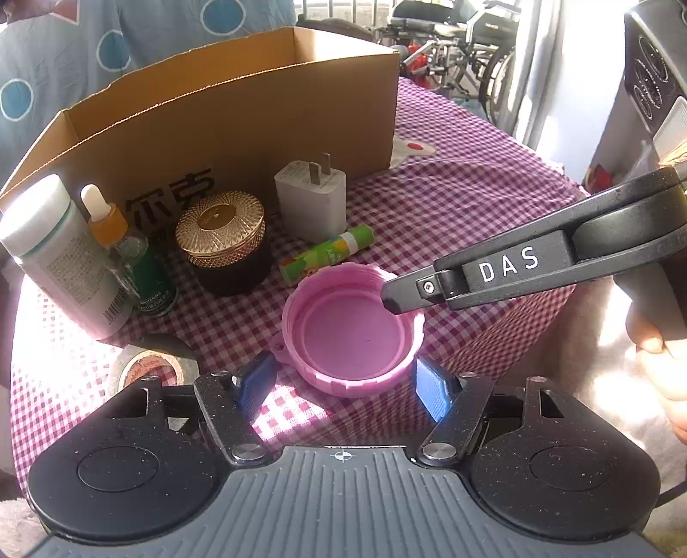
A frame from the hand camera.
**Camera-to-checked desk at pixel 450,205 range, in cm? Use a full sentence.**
The camera sees the checked desk at pixel 450,205 at a depth of 24.8 cm.

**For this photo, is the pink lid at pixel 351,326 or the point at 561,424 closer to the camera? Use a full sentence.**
In the comparison between the pink lid at pixel 351,326 and the point at 561,424, the closer to the camera is the point at 561,424.

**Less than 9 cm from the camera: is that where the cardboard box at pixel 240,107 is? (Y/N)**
N

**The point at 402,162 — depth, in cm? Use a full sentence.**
Measured from the camera, the point at 402,162 is 28.3 cm away.

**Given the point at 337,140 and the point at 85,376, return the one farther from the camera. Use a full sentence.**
From the camera's viewpoint, the farther of the point at 337,140 and the point at 85,376 is the point at 337,140.

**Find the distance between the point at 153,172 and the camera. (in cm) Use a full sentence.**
Measured from the camera, the point at 153,172 is 16.8 cm away.

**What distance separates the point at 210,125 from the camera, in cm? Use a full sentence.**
Along the camera's viewing axis, the point at 210,125 is 16.7 cm out.

